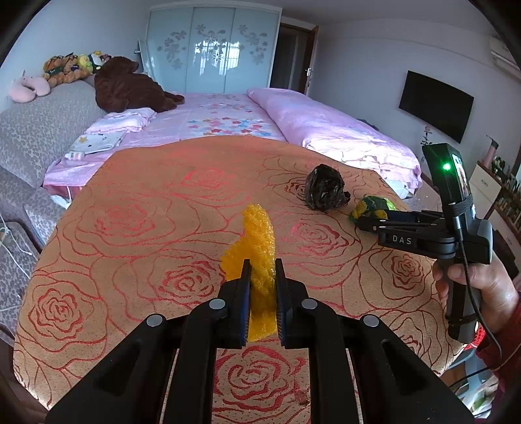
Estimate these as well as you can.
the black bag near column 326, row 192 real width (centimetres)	5.8
